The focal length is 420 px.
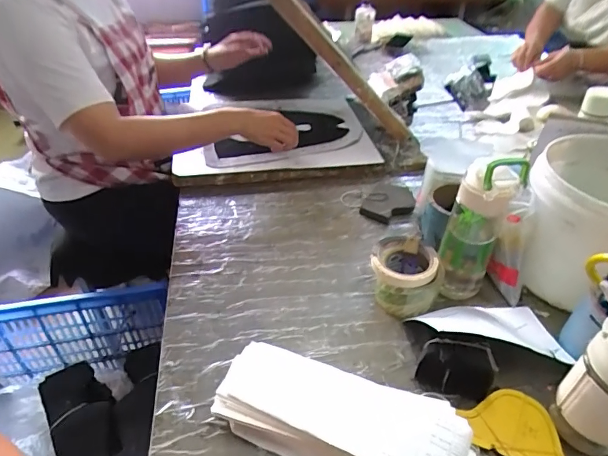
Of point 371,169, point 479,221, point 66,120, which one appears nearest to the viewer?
point 479,221

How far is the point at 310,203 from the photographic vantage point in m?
0.839

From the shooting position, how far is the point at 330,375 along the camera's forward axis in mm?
499

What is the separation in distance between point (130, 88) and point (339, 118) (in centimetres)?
47.8

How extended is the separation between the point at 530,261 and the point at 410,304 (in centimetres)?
18.7

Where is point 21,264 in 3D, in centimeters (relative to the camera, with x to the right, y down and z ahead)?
(-108.8, 13.9, 162.6)

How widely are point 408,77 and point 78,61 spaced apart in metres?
0.613

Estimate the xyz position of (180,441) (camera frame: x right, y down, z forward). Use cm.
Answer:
(-14.0, 24.2, 47.8)

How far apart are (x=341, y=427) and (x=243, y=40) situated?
86.5cm

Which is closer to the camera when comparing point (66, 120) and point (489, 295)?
point (489, 295)

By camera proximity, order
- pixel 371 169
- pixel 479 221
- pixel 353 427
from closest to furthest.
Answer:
pixel 353 427 < pixel 479 221 < pixel 371 169

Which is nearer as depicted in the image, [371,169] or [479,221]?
[479,221]

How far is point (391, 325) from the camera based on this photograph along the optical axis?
0.607m

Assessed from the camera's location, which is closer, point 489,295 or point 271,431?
point 271,431

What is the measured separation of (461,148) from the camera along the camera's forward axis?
722 millimetres

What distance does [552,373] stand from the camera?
0.532m

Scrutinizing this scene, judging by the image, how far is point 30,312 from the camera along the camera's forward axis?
84.4 centimetres

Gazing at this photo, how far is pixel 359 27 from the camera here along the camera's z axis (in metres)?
1.562

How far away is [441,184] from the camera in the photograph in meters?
0.718

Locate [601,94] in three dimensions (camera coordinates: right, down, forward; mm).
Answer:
(459, -207, 654)

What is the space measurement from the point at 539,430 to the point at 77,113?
81.1 centimetres

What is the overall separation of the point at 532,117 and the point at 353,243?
1.996ft

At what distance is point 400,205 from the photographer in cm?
80.6
